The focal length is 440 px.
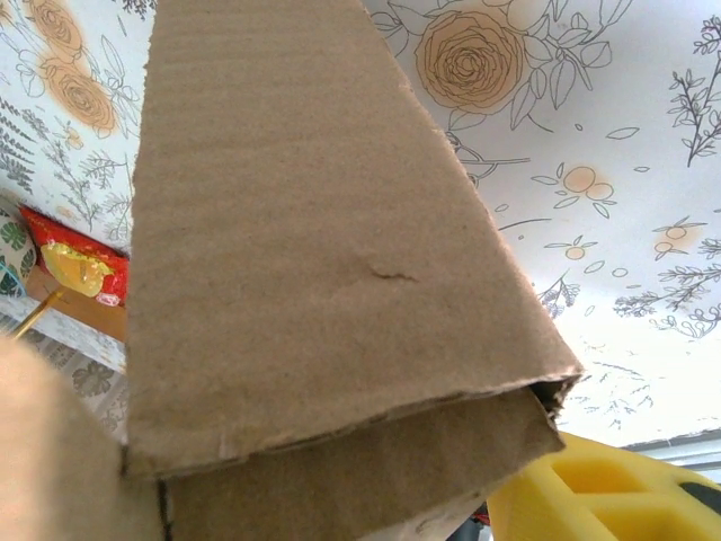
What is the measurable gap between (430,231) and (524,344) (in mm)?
22

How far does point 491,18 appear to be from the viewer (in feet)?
0.47

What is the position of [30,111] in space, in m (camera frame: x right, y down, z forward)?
(-0.210, -0.101, 0.275)

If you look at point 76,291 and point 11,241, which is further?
point 76,291

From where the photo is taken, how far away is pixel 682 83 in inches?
5.48

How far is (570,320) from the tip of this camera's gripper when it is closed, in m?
0.19

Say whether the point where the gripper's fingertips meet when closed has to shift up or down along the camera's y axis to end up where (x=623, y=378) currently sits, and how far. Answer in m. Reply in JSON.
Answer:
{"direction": "down", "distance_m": 0.030}

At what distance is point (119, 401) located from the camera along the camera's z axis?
799 mm

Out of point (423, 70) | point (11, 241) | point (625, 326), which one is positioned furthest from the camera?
point (11, 241)

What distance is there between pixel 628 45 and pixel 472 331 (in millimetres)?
128

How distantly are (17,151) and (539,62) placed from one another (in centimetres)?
35.5

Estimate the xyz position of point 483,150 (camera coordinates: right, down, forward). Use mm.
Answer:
(50, -50, 183)

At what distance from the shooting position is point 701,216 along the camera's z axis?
171 millimetres

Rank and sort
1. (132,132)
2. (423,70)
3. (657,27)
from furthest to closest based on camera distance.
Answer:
(132,132) → (423,70) → (657,27)

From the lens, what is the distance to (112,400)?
0.80m

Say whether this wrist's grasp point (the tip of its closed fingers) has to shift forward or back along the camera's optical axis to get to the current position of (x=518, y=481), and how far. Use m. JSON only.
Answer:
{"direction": "back", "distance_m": 0.029}

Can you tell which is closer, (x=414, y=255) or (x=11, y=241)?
(x=414, y=255)

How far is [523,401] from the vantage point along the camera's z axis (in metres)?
0.06

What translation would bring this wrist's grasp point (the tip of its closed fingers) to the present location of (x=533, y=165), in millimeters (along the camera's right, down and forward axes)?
(68, -79, 86)

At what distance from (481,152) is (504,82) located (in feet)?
0.10

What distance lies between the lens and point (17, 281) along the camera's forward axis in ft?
1.24

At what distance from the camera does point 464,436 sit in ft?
0.20

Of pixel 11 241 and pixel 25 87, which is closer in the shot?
pixel 25 87

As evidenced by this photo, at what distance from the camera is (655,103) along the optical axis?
14.6cm

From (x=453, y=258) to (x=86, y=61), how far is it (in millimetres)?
247

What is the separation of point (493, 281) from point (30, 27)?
27.4 centimetres

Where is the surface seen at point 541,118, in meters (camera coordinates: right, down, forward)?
(0.067, -0.057, 0.164)
